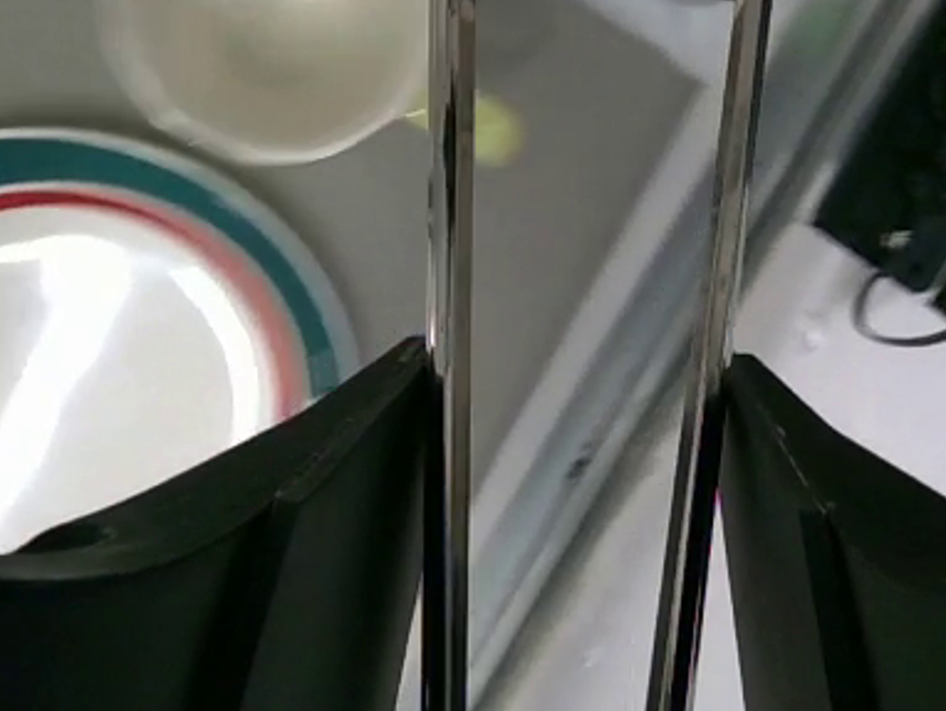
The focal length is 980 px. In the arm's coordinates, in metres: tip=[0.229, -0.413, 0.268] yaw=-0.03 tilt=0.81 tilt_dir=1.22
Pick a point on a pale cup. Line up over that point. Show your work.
Pale cup: at (271, 1)
Going straight down, the gripper lands at: (408, 223)
Gap right in the image: about -0.045 m
Gap up in the image: about 0.069 m
Image right, in the arm's axes = (cos(yaw), sin(yaw)) = (cos(-0.03), sin(-0.03)) = (1.000, -0.030)
Image up, in the arm's axes = (-sin(yaw), cos(yaw)) = (0.030, 1.000)
Move = gap right * image right + gap up * image up = -0.045 * (1.000, -0.030) + 0.069 * (0.030, 1.000) = (-0.043, 0.070) m
New position = tip + move = (0.229, -0.413) + (-0.043, 0.070) = (0.186, -0.343) m
Length of the move = sqrt((-0.043)^2 + 0.070^2) = 0.082 m
Lined up before the move (within 0.02 m)? 0.082 >= 0.02, so no
